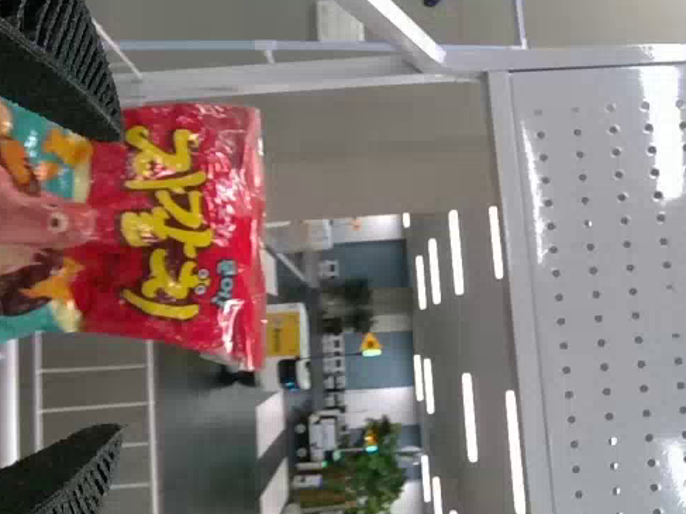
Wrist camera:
**is point <131, 203> further away than 20cm from cam**
Yes

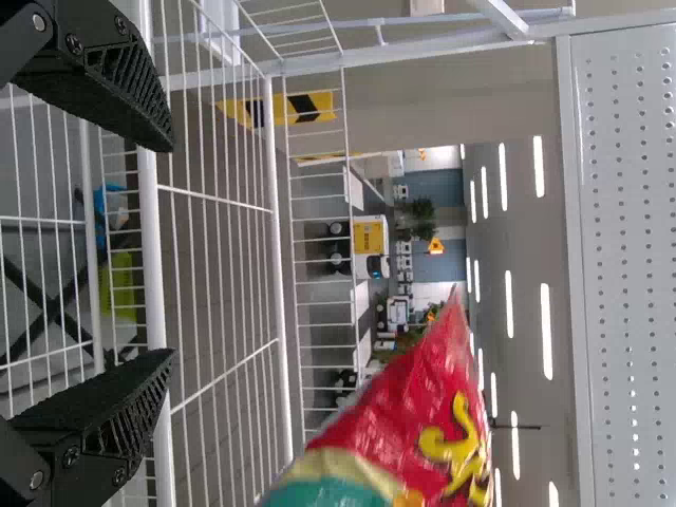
**is point <358, 433> further away than 10cm from cam**
Yes

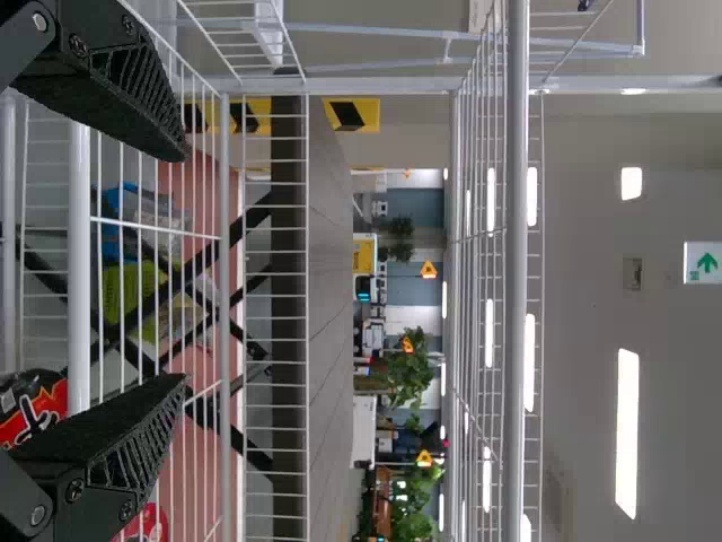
**is point <702, 40> further away than 83cm from cam**
Yes

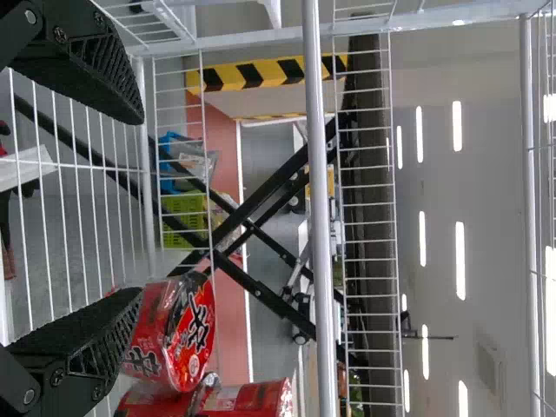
**is point <532, 204> further away than 96cm from cam**
No

